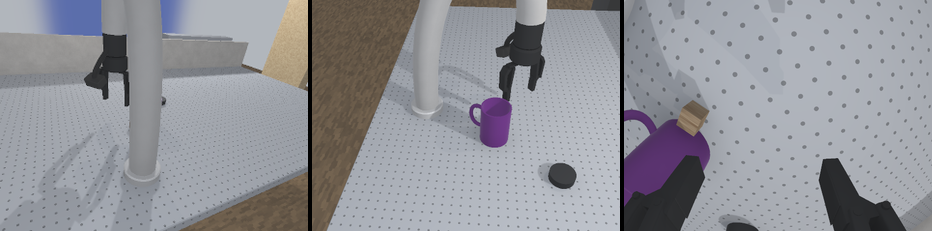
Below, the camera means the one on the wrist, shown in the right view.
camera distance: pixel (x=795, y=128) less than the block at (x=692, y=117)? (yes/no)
No.
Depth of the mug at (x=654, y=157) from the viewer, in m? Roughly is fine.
Somewhere near 0.11 m.
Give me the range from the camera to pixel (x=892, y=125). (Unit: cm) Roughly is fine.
Around 16 cm.
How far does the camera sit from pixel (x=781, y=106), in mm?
157 mm or so.
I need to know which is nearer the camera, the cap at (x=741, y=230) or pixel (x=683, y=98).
Pixel (x=683, y=98), it seems.
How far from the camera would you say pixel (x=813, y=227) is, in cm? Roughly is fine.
About 25 cm.
